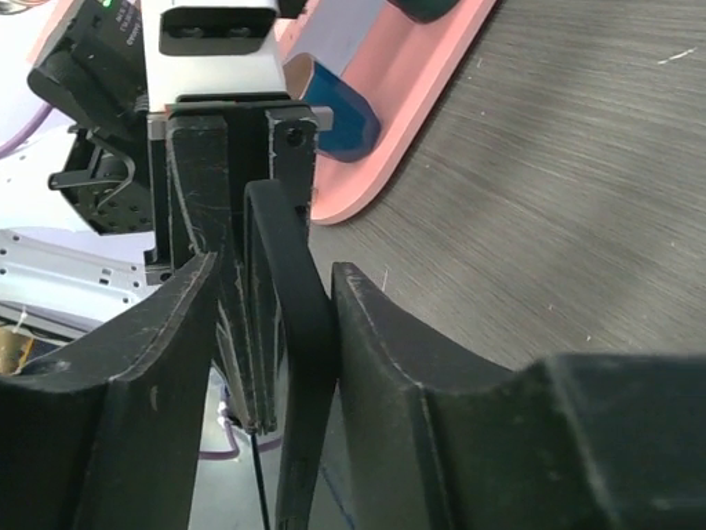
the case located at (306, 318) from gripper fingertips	1.0 inches
